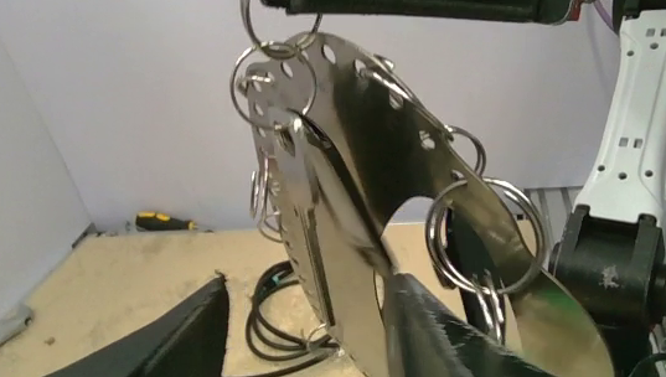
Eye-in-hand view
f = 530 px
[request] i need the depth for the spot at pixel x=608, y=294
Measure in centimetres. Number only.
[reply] 38.3
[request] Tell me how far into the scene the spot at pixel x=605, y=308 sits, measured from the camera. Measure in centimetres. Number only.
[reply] 38.6
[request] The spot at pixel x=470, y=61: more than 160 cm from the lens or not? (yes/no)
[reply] no
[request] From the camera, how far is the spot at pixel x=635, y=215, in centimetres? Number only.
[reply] 39.4
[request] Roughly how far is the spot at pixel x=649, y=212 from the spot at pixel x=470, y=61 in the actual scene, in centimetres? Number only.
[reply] 32.8
